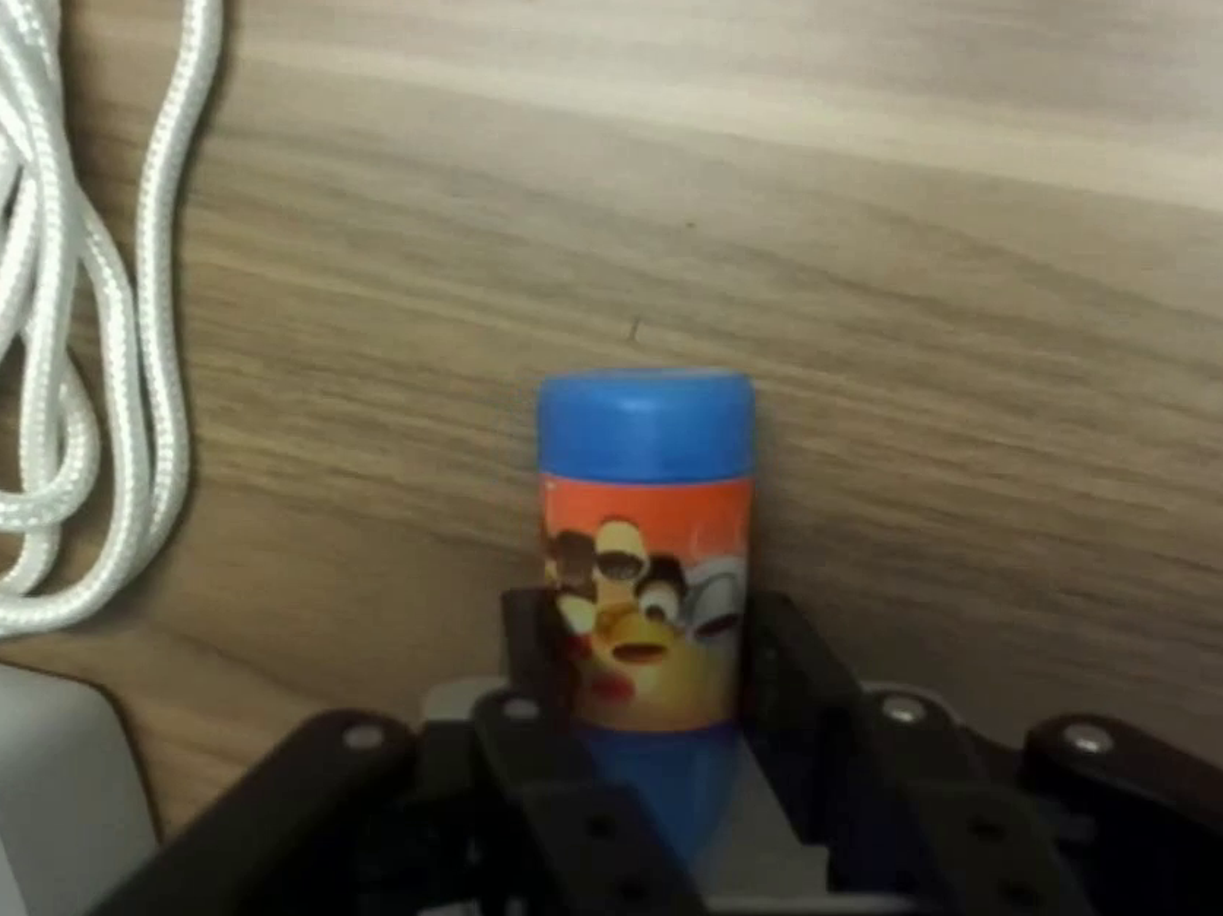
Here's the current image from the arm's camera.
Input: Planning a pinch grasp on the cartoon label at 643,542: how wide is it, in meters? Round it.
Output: Around 0.03 m, I'd say.
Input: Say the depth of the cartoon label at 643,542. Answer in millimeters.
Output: Close to 153 mm.
